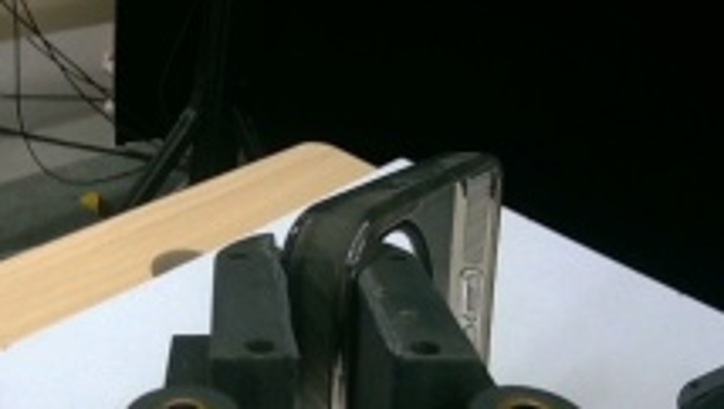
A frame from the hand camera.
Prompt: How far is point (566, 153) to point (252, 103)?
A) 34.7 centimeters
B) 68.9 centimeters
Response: B

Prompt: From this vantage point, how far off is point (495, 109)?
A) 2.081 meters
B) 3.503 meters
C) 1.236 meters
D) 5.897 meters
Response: C

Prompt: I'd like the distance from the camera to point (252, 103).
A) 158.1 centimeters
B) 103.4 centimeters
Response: A

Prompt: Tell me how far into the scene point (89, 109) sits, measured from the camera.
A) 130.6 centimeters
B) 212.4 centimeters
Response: B

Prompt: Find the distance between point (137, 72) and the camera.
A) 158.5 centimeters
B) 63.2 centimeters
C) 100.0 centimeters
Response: A

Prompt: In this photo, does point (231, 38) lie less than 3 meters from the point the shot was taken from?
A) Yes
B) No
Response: A

